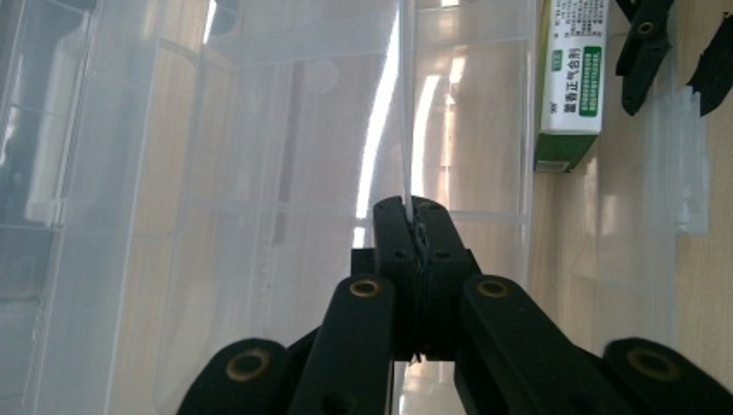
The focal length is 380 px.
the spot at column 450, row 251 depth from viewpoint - 3 inches.
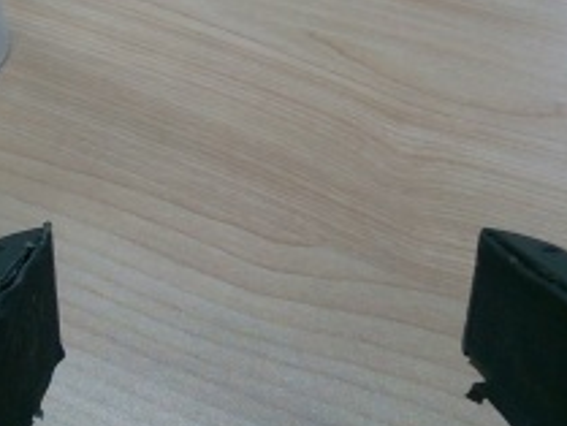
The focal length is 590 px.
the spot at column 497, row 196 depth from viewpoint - 8 inches.
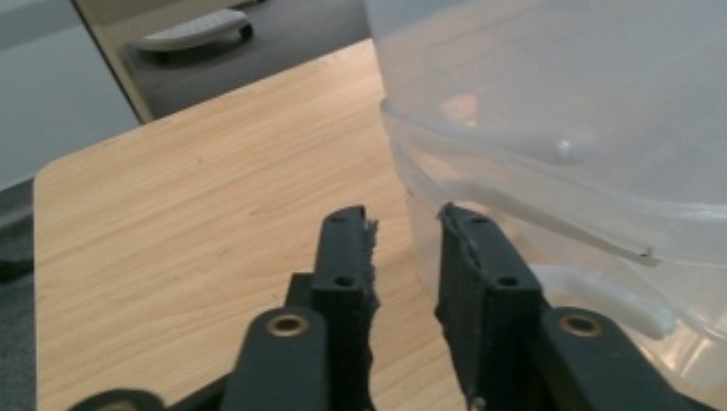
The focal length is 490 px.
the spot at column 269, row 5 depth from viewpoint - 84 inches.
